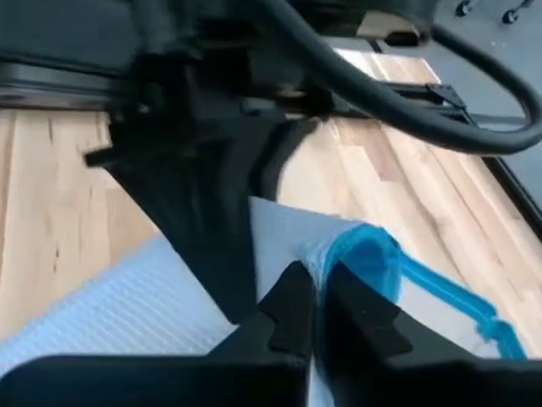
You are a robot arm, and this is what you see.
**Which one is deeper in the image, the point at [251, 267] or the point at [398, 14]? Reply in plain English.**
The point at [251, 267], I'd say.

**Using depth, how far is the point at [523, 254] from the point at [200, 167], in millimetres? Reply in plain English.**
About 565 mm.

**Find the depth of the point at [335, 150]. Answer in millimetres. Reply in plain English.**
Depth: 560 mm.

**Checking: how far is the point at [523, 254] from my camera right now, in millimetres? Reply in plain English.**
Roughly 543 mm.

